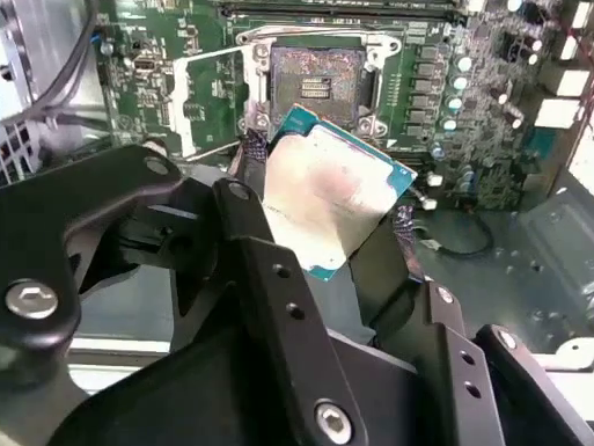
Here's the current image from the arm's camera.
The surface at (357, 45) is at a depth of 29 centimetres.
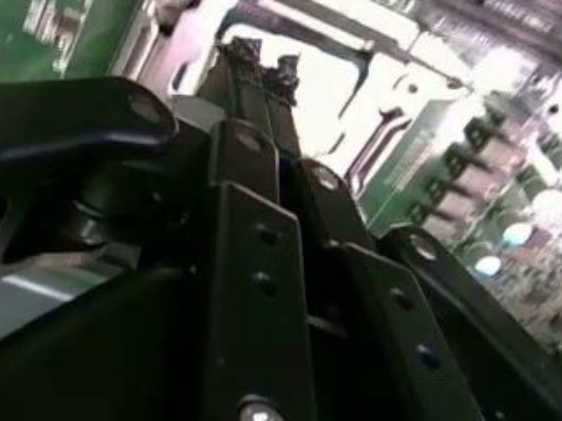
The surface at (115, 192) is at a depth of 11 centimetres.
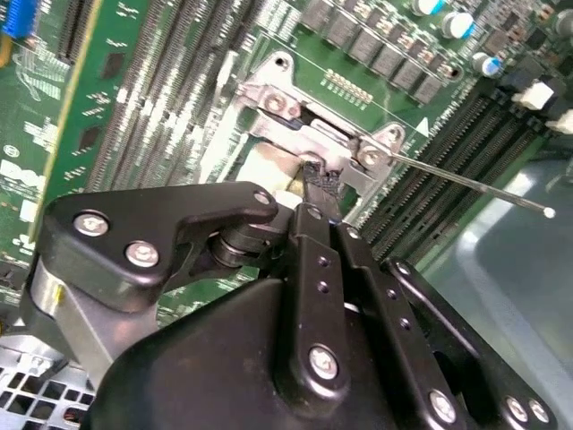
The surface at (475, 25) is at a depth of 13 centimetres.
